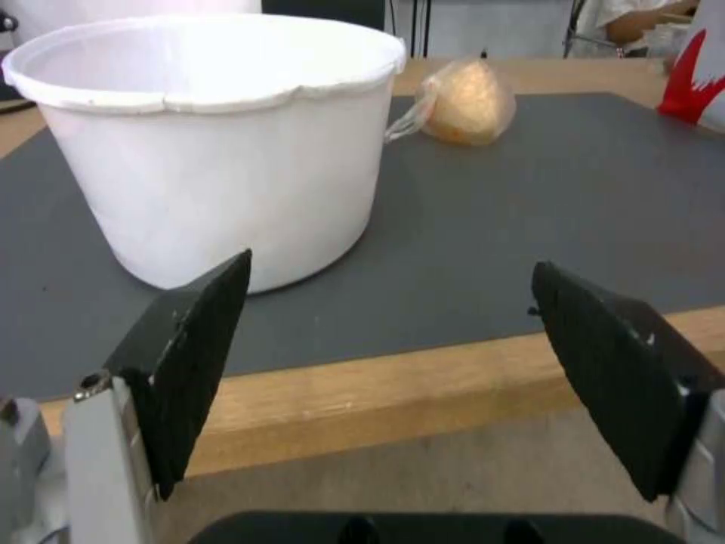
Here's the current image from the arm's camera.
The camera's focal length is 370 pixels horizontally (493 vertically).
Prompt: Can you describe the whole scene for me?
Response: A large white plastic tub sits on a dark grey surface on a wooden table, with a roundish, pale orange-tan item in a clear plastic bag behind it. Two black gripper fingers reach in from the left and right in the foreground. Part of another white container is at the top left, and something white and red is at the right edge.

Prompt: What's the distance from my viewpoint to the bowl at (218, 137)?
Response: approximately 15.4 cm

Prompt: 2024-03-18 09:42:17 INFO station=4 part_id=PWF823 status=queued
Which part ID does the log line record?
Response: PWF823

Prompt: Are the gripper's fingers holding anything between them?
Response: No, nothing.

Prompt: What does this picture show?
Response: It shows a gripper's two black fingers in front of a table holding a white plastic tub and a roundish item in a clear bag.

